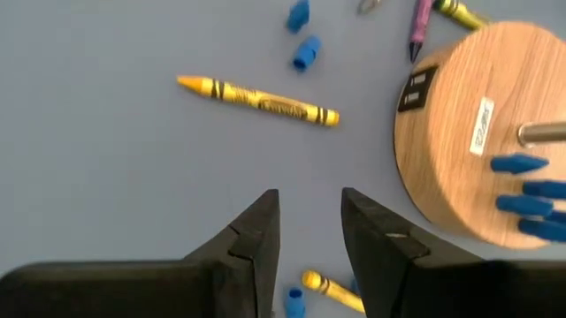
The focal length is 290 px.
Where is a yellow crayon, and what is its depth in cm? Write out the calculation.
Pixel: (223, 91)
Edge pixels: (178, 79), (338, 119)
Apparent span = √((338 − 178)² + (119 − 79)²) = 165 px
Physical span ≈ 9.2 cm
Distance = focal length × physical span / apparent span = 290 × 9.2 / 165 = 16.2 cm
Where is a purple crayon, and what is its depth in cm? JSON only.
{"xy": [417, 30], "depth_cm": 18.8}
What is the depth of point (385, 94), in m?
0.187
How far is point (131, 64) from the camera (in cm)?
15.0
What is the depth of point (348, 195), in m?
0.100
